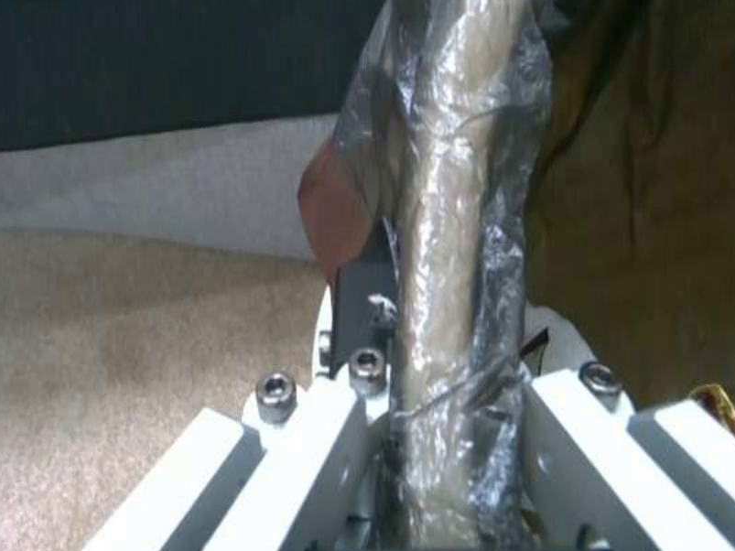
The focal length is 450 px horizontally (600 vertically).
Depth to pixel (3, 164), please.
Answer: Around 0.439 metres.
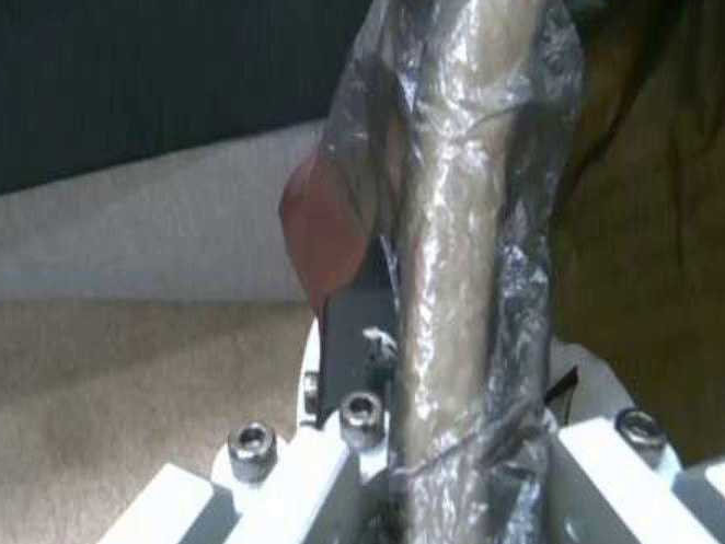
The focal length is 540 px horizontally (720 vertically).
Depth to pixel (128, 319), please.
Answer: Around 0.540 metres.
